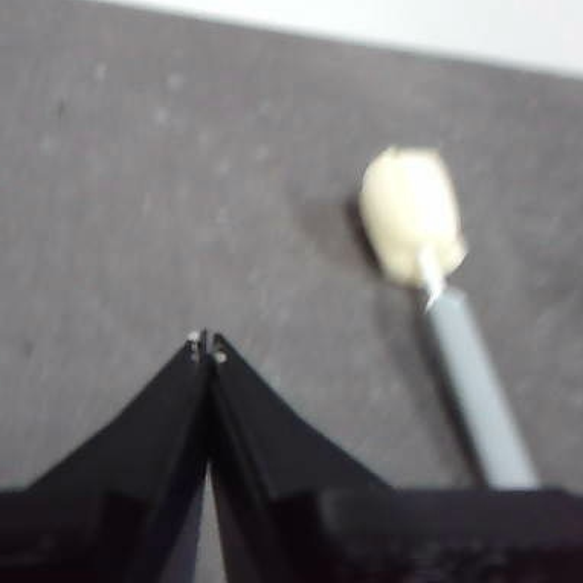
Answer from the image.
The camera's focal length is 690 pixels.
Does a leftward nudge carry the cup brush at column 406, row 200 toward the centre or away from the centre of the image?
Answer:
toward the centre
If the image were mirrored left to right before planning, on which side, right or left, would the cup brush at column 406, row 200 appear?
Answer:
left
